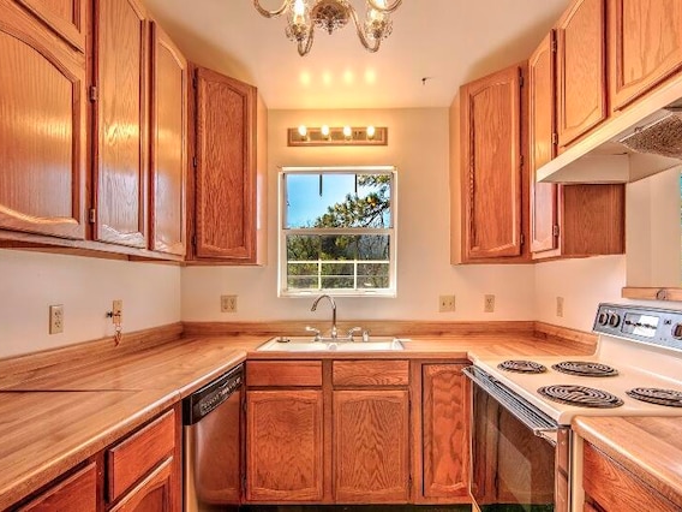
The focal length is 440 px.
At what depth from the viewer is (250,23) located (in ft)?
6.04

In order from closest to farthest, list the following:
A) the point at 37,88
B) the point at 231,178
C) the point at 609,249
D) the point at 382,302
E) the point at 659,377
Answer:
the point at 37,88, the point at 659,377, the point at 609,249, the point at 231,178, the point at 382,302

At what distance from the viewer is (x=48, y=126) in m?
1.15

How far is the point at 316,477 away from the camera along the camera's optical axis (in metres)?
2.08

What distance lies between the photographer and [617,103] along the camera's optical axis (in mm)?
1428

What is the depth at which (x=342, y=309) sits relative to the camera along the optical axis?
2694mm

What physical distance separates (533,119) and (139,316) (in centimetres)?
214

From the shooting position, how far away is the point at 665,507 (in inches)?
31.5

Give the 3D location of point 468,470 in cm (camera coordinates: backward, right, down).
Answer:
(-209, 61, 102)

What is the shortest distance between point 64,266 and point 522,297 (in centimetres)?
241

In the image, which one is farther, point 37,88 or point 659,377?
point 659,377

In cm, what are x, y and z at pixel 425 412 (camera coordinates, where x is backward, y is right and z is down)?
(-210, 41, 76)

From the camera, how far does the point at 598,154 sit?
5.18 ft

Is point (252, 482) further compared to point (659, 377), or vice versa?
point (252, 482)

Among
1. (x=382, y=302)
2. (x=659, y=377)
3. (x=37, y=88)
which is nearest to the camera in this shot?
(x=37, y=88)

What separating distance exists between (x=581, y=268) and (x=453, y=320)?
2.61ft

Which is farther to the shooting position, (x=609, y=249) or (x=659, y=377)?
(x=609, y=249)

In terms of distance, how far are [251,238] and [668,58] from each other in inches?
71.7

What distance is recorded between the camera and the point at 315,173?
2.79 meters

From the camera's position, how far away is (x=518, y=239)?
2124 mm

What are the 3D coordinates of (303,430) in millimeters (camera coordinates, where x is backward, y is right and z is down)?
(-2087, -182, 839)

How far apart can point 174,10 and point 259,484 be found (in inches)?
84.5

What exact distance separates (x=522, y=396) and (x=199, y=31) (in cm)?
196
